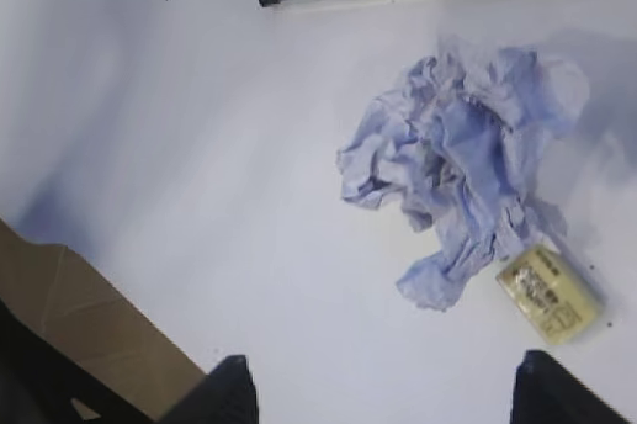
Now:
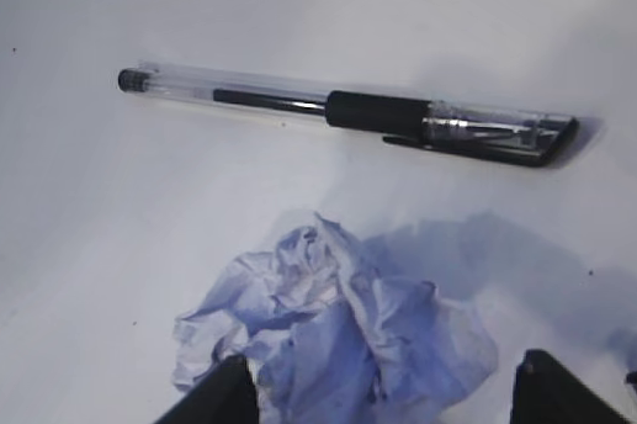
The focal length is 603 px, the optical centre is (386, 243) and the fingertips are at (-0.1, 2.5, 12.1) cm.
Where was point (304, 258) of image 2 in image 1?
[430, 77]
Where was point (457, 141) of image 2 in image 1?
out of view
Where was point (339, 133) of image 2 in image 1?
out of view
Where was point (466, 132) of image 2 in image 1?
out of view
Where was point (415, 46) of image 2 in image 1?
out of view
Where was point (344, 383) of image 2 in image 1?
[480, 134]
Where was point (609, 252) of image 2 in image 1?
out of view
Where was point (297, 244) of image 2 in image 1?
[422, 71]
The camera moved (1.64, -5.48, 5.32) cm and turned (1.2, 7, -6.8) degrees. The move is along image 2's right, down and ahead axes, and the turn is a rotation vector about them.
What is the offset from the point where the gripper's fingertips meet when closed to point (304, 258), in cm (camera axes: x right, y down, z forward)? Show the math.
Same point in image 1: (430, 77)
Lens distortion: small
With the camera's turn undone = (430, 77) rotated by (-1.2, -7, 6.8) degrees = (375, 93)
Disparity in y = 93 - 258 = -165 px
Pixels from centre = 93 - 243 = -150 px
Depth = (focal length * move down - pixels from centre * move ahead) / disparity = (603 * (-5.48) - (-150) * 5.32) / (-165) = (-3304.44 - (-798)) / (-165) = -2506.44 / (-165) = 15.2 cm
Right of the camera = (x - centre x) * depth / focal length = (304 - 386) * 15.2 / 603 = -2.1 cm
Down from the camera = (y - centre y) * depth / focal length = (258 - 243) * 15.2 / 603 = 0.4 cm
From the fingertips = (right, down, depth) - fingertips = (-2.1, 0.4, 15.2) - (-0.1, 2.5, 12.1) = (-2.0, -2.1, 3.1) cm
Between the fingers? no
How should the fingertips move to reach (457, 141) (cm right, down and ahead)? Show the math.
Same point in image 1: out of view, so can't triangulate
Depth by eye ~ 15.8 cm
Right of the camera = (x - centre x) * depth / focal length = (457 - 386) * 15.8 / 603 = 1.9 cm
Down from the camera = (y - centre y) * depth / focal length = (141 - 243) * 15.8 / 603 = -2.7 cm
From the fingertips = (right, down, depth) - fingertips = (1.9, -2.7, 15.8) - (-0.1, 2.5, 12.1) = (2.0, -5.2, 3.7) cm
Between the fingers? no
